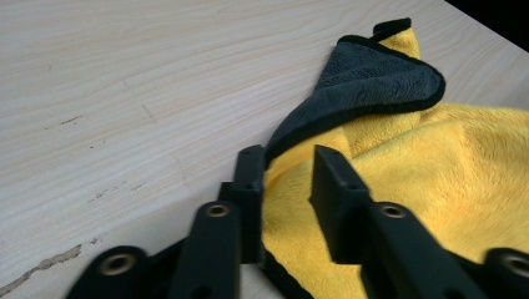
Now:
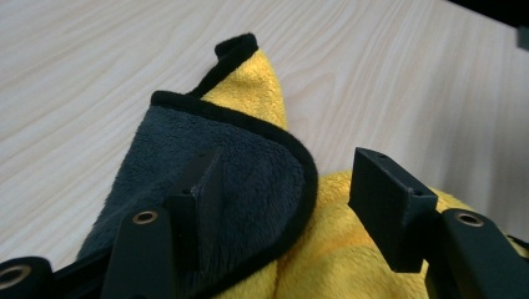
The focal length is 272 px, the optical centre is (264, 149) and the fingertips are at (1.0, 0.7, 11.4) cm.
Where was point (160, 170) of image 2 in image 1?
[352, 67]
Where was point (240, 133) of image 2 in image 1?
[400, 60]
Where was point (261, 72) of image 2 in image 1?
[410, 39]
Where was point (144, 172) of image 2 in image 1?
[342, 67]
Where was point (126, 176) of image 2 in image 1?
[331, 67]
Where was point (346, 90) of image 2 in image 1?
[449, 78]
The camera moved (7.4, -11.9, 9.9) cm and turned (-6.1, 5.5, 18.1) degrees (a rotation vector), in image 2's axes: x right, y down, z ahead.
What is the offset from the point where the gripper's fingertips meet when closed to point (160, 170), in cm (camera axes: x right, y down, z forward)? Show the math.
Match in image 1: (352, 67)
Lens distortion: small
With the camera's turn undone = (352, 67) rotated by (6.1, -5.5, -18.1) degrees = (293, 17)
Disparity in y = 17 − 170 = -153 px
Pixels from centre = 17 − 149 = -132 px
Depth = (focal length × move down − pixels from centre × move ahead) / disparity = (272 × (-11.9) − (-132) × 9.9) / (-153) = (-3236.8 − (-1306.8)) / (-153) = -1930 / (-153) = 12.6 cm
Right of the camera = (x − centre x) × depth / focal length = (160 − 264) × 12.6 / 272 = -4.8 cm
Down from the camera = (y − centre y) × depth / focal length = (170 − 149) × 12.6 / 272 = 1.0 cm
Offset = (right, down, depth) − fingertips = (-4.8, 1.0, 12.6) − (1.0, 0.7, 11.4) = (-5.8, 0.3, 1.2) cm
Is that point where the fingertips would close? no
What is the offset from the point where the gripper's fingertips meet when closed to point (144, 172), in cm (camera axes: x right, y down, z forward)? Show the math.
Match in image 1: (342, 67)
Lens distortion: small
With the camera's turn undone = (342, 67) rotated by (6.1, -5.5, -18.1) degrees = (283, 20)
Disparity in y = 20 − 172 = -152 px
Pixels from centre = 20 − 149 = -129 px
Depth = (focal length × move down − pixels from centre × move ahead) / disparity = (272 × (-11.9) − (-129) × 9.9) / (-152) = (-3236.8 − (-1277.1)) / (-152) = -1959.7 / (-152) = 12.9 cm
Right of the camera = (x − centre x) × depth / focal length = (144 − 264) × 12.9 / 272 = -5.7 cm
Down from the camera = (y − centre y) × depth / focal length = (172 − 149) × 12.9 / 272 = 1.1 cm
Offset = (right, down, depth) − fingertips = (-5.7, 1.1, 12.9) − (1.0, 0.7, 11.4) = (-6.7, 0.4, 1.5) cm
Is that point where the fingertips would close? no
